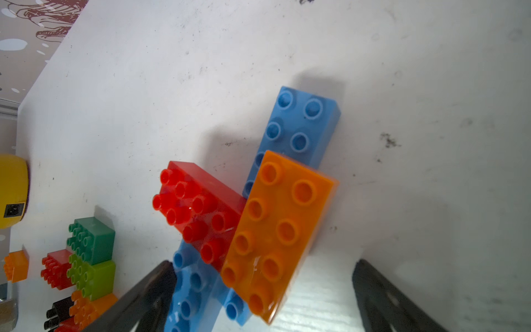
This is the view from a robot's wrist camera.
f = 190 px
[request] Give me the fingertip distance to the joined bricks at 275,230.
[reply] 2.9 cm, roughly.
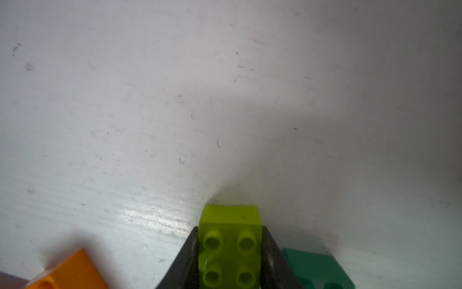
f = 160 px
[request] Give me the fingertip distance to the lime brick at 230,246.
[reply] 1.7 cm, roughly.
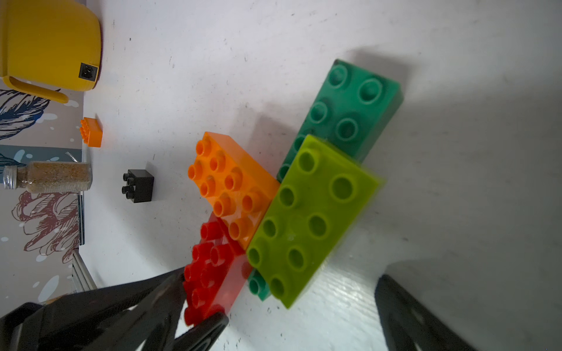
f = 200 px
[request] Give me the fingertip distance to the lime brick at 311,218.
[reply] 4.1 cm, roughly.
